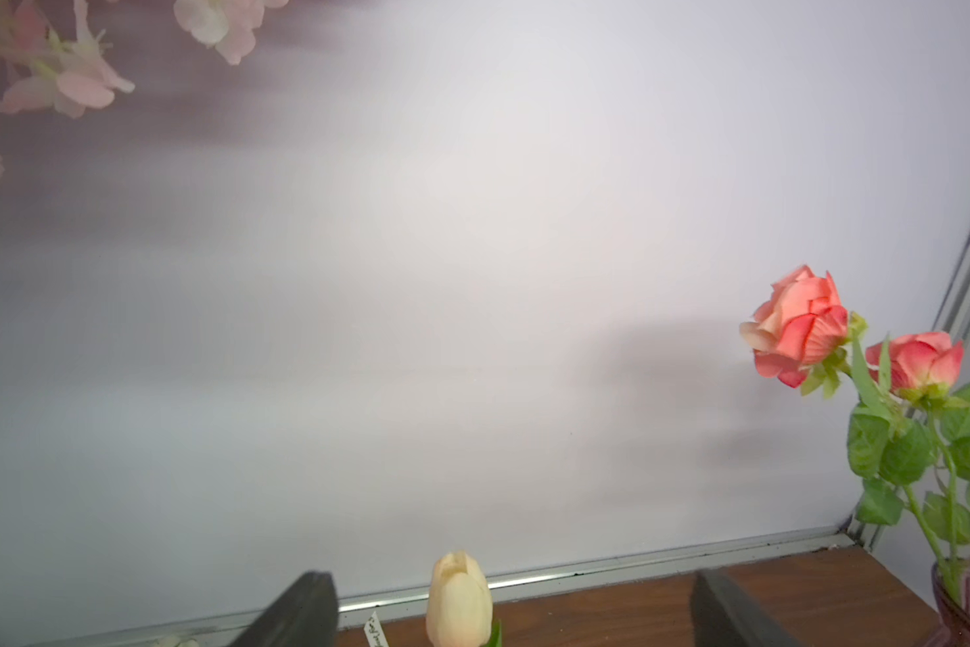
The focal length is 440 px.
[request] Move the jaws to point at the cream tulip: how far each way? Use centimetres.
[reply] left by 2 / down by 12
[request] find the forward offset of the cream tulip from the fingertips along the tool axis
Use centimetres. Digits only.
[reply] 7
